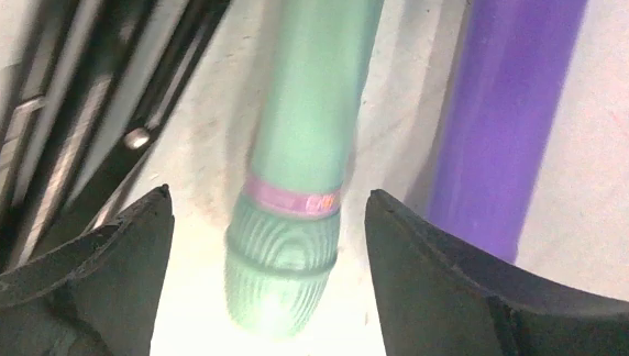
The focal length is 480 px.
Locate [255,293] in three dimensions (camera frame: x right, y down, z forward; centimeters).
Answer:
(-2.3, 4.3, 18.1)

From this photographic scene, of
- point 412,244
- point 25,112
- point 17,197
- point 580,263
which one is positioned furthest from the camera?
point 580,263

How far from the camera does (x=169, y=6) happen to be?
0.143m

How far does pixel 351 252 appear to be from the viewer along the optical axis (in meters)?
0.219

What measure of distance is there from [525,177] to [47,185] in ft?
0.552

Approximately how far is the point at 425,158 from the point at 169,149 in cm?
10.8

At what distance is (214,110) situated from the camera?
19.4 centimetres

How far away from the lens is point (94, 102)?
15.3cm

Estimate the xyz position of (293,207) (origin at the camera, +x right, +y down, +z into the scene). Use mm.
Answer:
(-8, 10, 168)

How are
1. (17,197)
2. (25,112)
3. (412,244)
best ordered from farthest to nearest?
(17,197), (25,112), (412,244)

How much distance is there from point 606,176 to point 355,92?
4.30 inches

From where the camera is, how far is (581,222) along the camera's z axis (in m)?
0.204

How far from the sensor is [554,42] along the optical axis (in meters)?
0.143

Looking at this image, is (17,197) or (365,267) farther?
(365,267)

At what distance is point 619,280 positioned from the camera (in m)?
0.215

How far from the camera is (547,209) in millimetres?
202

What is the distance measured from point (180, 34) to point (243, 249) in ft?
0.264

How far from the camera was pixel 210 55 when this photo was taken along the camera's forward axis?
184mm

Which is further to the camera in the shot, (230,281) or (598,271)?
(598,271)

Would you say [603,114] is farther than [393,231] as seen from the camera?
Yes

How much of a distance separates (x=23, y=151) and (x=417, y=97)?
14.7 cm

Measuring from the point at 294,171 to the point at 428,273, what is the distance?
0.260 ft

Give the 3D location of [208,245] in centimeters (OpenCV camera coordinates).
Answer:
(-5.1, 3.2, 22.4)
